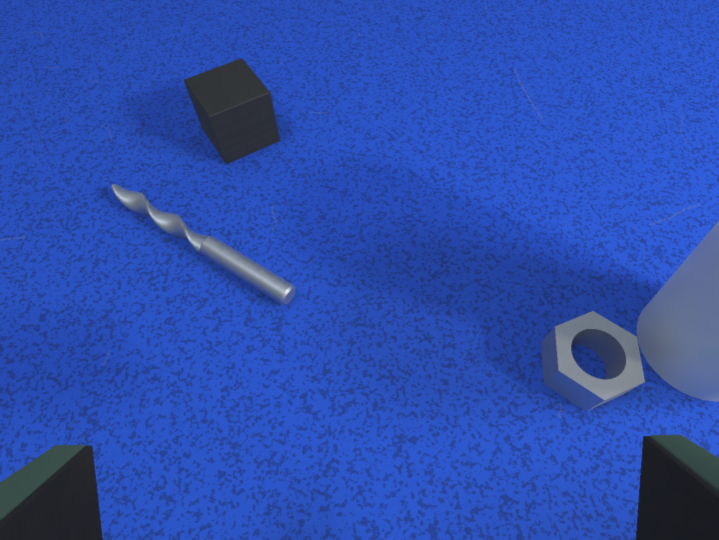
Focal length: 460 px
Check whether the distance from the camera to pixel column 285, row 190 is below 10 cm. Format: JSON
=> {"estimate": false}
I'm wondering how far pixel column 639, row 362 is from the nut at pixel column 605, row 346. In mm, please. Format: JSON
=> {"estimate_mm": 15}
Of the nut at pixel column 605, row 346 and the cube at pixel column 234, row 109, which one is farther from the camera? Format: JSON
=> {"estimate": "cube"}
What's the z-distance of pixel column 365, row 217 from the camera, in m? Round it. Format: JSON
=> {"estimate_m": 0.24}
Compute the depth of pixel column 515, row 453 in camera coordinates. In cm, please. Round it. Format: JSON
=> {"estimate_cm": 18}
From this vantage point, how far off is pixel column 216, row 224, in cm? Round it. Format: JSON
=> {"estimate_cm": 23}
